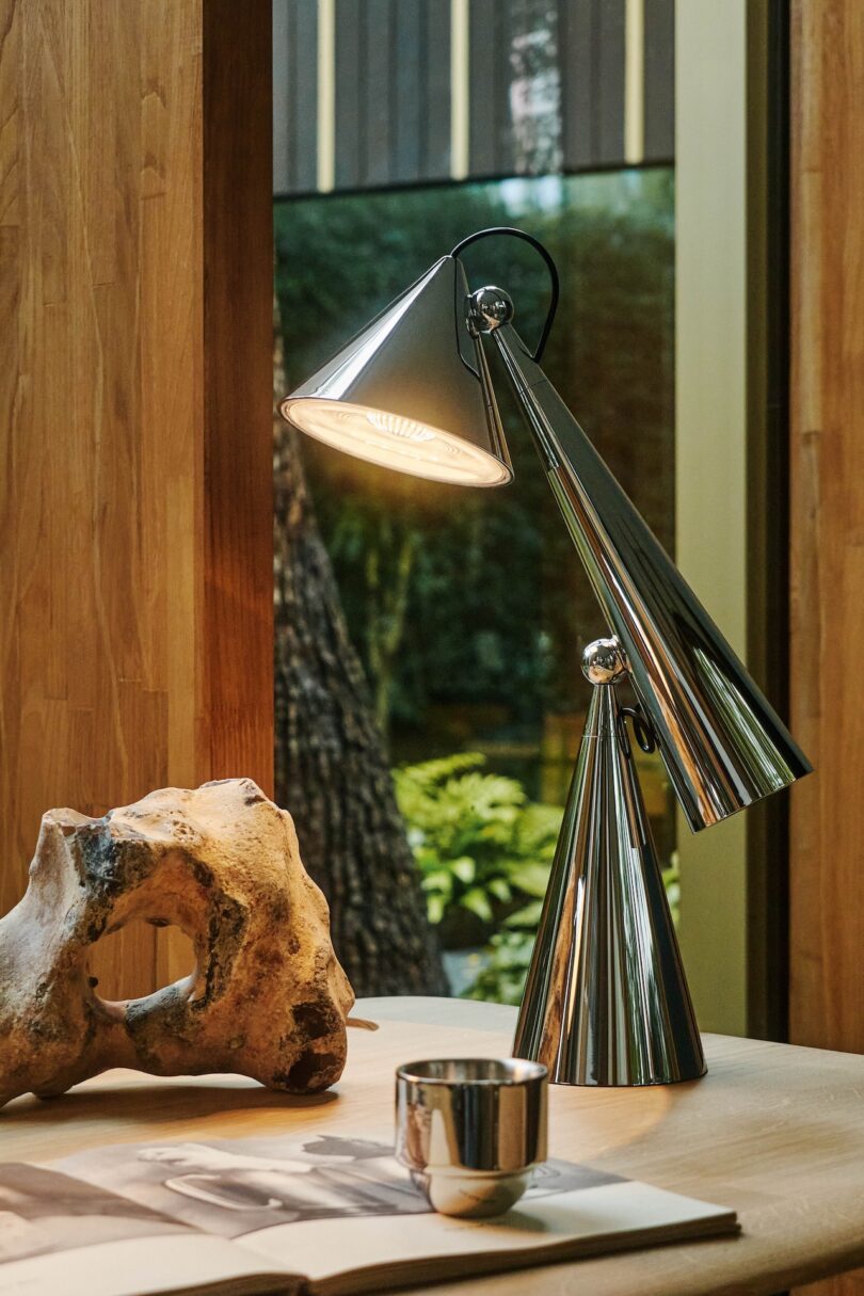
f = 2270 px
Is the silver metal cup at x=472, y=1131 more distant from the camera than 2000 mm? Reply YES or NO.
NO

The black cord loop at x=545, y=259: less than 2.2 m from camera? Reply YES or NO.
YES

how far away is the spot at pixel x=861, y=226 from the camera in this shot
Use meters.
The depth is 1.849 m.

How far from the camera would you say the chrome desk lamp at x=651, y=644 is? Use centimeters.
Depth: 155.4 cm.

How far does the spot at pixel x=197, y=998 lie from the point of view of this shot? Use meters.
About 1.511 m.

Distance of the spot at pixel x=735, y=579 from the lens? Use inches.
Looks like 81.1 in.

